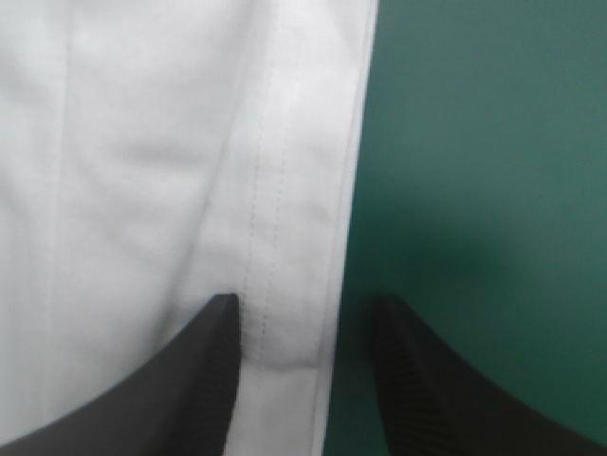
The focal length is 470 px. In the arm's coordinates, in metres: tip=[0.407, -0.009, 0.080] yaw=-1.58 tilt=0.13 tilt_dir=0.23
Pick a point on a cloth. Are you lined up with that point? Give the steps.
Cloth: at (180, 133)
Spot straight below the gripper: (307, 323)
Error right in the image ~ -0.031 m
Error up in the image ~ 0.050 m
Image right, in the arm's axes = (cos(yaw), sin(yaw)) = (cos(-1.58), sin(-1.58)) = (-0.009, -1.000)
Image up, in the arm's axes = (-sin(yaw), cos(yaw)) = (1.000, -0.009)
Move = error right * image right + error up * image up = -0.031 * (-0.009, -1.000) + 0.050 * (1.000, -0.009) = (0.050, 0.031) m
New position = tip + move = (0.407, -0.009) + (0.050, 0.031) = (0.457, 0.022) m
Distance to move = sqrt(0.050**2 + 0.031**2) = 0.059 m
Lined up (within 0.02 m)? 0.059 >= 0.02, so no
